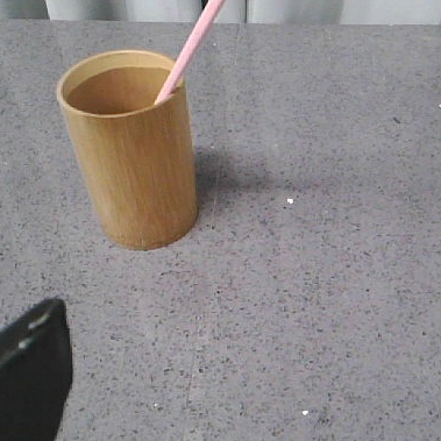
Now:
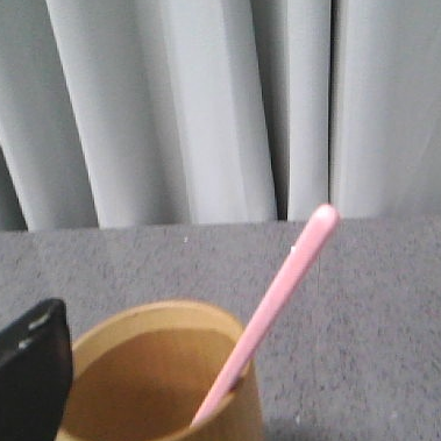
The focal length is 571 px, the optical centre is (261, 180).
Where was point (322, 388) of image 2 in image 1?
[230, 130]
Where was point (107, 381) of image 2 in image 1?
[91, 95]
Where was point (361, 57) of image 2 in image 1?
out of view
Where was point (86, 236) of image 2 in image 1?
[40, 26]
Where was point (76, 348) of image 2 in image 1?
[72, 71]
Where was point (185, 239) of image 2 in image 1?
[126, 32]
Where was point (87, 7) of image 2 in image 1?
out of view
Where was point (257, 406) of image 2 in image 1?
[186, 108]
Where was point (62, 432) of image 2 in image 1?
[74, 108]
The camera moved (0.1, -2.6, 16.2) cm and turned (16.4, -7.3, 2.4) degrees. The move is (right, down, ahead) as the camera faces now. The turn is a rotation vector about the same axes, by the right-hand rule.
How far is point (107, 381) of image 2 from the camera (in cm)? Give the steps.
Same point in image 1: (91, 95)
Lens distortion: small
With the camera's turn undone = (91, 95) rotated by (-16.4, 7.3, -2.4) degrees = (168, 265)
Parallax in y = 265 - 381 = -116 px
Pixels from centre = 265 - 180 = 85 px
Depth = (focal length * move down - pixels from centre * move ahead) / parallax = (571 * (-2.6) - 85 * 16.2) / (-116) = (-1484.6 - 1377) / (-116) = -2861.6 / (-116) = 24.7 cm
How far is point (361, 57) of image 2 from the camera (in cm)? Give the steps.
Same point in image 1: out of view, so can't triangulate
Depth: about 49.7 cm
